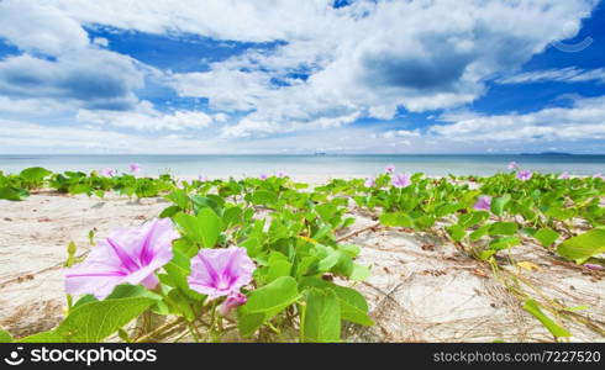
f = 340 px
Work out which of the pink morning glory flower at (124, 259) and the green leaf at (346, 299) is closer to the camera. That's the pink morning glory flower.
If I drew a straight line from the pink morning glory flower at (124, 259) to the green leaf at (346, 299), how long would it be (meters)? About 0.131 m apart.
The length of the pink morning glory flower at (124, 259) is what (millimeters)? Around 63 mm, longest side.
